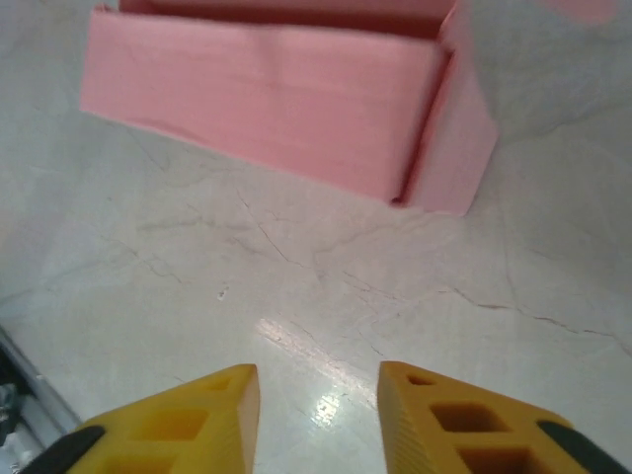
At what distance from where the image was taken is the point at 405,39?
9.1 cm

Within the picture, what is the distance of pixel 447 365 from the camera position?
0.186 meters

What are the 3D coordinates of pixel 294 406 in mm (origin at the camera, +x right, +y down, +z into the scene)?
(-10, 97, 224)

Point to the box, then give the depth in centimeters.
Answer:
(268, 94), 11.2 centimeters

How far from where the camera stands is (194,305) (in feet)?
0.864

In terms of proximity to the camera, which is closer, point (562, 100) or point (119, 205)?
point (562, 100)

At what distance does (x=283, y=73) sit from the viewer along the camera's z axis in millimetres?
108

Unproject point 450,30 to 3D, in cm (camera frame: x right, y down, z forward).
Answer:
(3.4, -5.1, 9.4)

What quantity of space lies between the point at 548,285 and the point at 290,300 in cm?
13.1

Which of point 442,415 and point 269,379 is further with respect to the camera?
point 269,379

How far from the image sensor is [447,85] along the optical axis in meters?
0.092

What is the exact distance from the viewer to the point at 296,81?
0.349 ft

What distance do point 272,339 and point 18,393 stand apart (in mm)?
296

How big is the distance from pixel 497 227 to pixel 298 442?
0.160m

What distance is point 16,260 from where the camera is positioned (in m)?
0.374

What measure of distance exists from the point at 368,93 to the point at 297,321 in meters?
0.156

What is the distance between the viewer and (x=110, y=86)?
15.2cm

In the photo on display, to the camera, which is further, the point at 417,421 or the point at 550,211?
the point at 550,211
